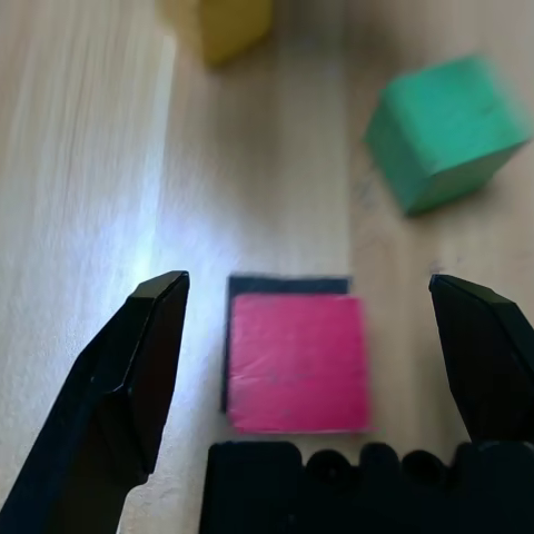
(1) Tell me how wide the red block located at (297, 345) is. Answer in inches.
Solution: Looks like 1.6 inches.
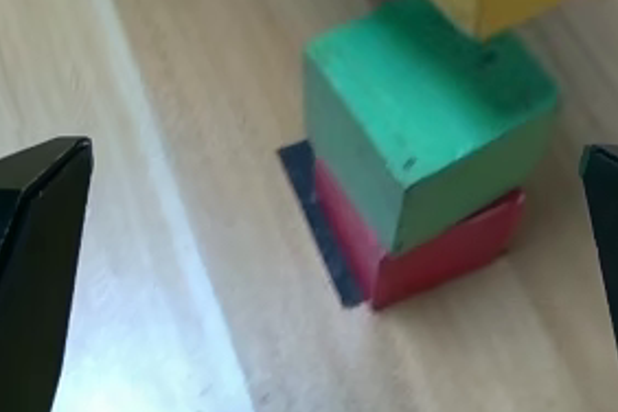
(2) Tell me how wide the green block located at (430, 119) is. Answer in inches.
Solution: Looks like 2.0 inches.
